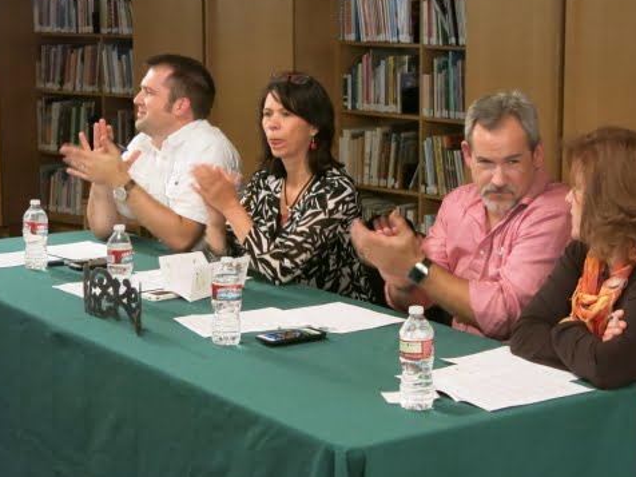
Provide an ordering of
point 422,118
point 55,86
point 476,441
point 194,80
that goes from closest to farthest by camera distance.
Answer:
point 476,441 < point 194,80 < point 422,118 < point 55,86

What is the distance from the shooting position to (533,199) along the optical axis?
3.14 m

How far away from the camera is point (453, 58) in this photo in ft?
18.4

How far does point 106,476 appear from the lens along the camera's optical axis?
113 inches

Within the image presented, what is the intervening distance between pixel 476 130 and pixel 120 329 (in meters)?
1.04

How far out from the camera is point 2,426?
3.37m

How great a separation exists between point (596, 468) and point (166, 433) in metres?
0.90

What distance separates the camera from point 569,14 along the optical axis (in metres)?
4.61

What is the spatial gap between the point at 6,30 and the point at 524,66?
3842 mm

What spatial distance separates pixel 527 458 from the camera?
89.7 inches

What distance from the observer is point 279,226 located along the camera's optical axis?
376 centimetres

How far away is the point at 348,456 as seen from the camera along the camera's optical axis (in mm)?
2085

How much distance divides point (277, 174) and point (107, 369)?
3.93ft

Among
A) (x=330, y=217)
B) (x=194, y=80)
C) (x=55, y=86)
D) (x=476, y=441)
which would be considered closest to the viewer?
(x=476, y=441)

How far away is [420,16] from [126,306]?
3.15 meters

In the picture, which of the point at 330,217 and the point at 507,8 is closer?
the point at 330,217

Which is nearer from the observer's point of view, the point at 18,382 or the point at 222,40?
the point at 18,382

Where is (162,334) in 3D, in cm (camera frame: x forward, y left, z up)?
(294, 37, -23)

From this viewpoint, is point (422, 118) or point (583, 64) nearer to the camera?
point (583, 64)

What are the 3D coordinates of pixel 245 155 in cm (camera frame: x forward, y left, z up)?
(625, 37, 43)

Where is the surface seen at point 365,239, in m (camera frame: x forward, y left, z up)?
(3.08, -0.12, 0.00)

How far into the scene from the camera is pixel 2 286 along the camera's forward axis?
353 centimetres

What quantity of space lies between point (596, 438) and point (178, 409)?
2.82ft
